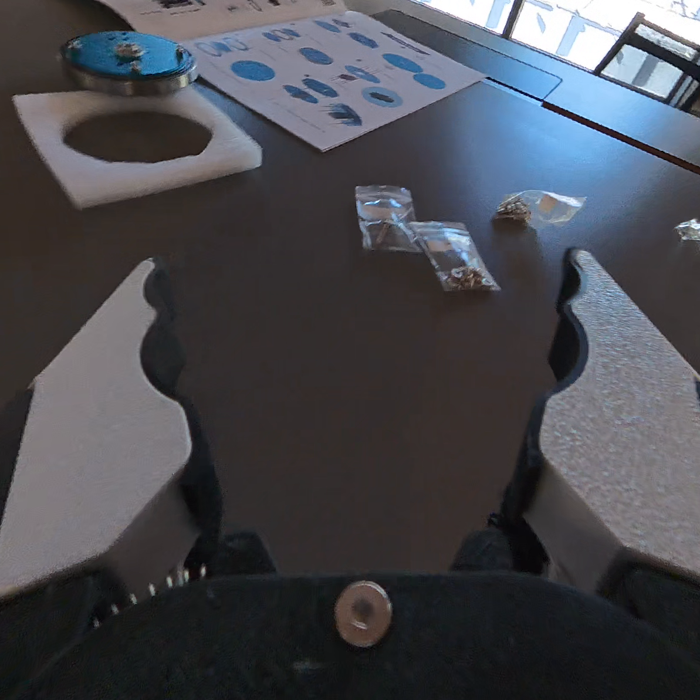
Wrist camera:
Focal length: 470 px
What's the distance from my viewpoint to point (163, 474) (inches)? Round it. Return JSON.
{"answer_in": 3}
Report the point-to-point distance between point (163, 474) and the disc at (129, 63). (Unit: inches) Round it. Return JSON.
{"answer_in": 14}
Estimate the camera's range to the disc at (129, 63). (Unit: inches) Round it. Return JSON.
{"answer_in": 13}
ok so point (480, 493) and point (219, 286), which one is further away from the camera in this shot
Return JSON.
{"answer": "point (219, 286)"}
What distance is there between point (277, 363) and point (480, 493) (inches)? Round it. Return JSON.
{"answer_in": 4}
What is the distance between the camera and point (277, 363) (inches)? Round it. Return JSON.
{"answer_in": 9}
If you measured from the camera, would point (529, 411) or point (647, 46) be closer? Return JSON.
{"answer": "point (529, 411)"}
